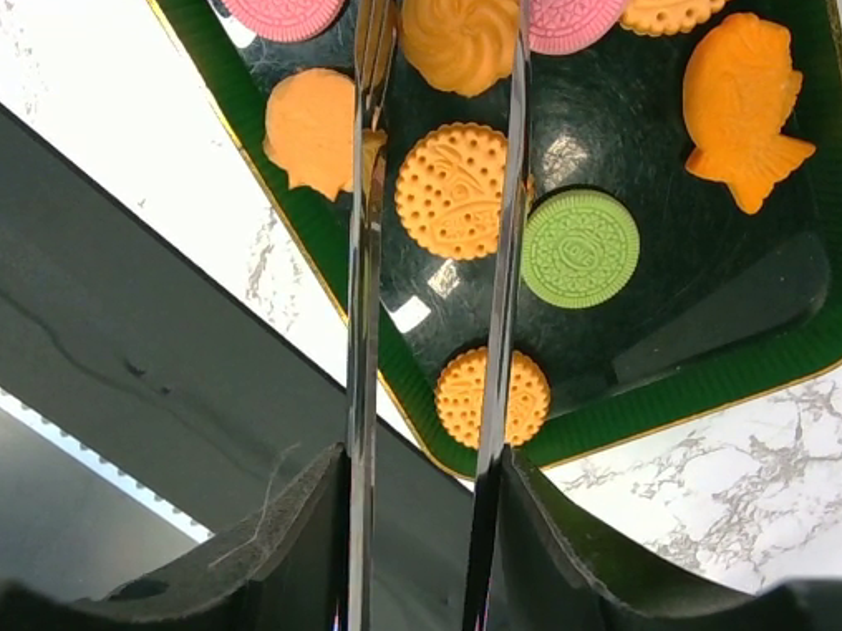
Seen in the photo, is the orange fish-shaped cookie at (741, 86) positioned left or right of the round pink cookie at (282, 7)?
Right.

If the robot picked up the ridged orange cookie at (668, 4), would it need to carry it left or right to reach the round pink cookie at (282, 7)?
Left.

